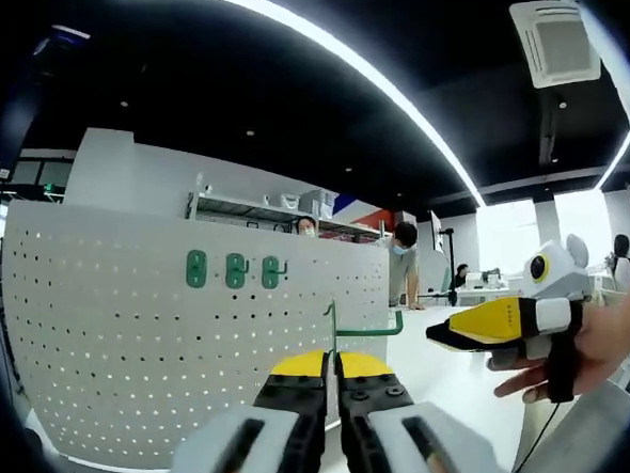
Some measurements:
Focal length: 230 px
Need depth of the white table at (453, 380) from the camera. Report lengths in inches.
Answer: 17.3 in
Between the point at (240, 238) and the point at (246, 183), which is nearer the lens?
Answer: the point at (240, 238)
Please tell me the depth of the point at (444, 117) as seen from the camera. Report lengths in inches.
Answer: 86.9 in
